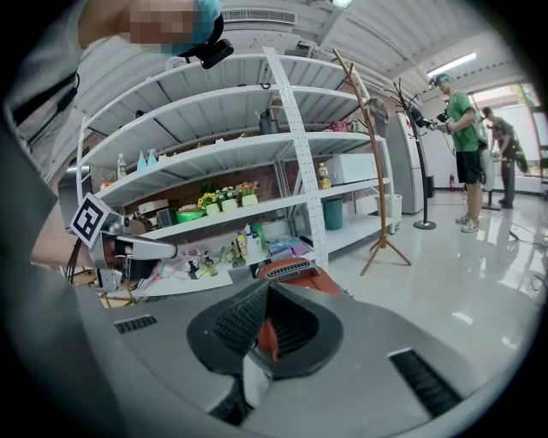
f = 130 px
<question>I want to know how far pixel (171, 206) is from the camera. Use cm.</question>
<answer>124.9 cm.</answer>
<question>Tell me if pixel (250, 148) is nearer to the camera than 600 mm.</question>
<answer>No.</answer>
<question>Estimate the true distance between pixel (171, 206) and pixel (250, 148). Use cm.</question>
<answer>112.1 cm.</answer>
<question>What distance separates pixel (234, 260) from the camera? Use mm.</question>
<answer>1017 mm.</answer>
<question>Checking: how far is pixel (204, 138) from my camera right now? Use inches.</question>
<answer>44.7 in.</answer>
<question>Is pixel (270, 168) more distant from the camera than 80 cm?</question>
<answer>Yes.</answer>
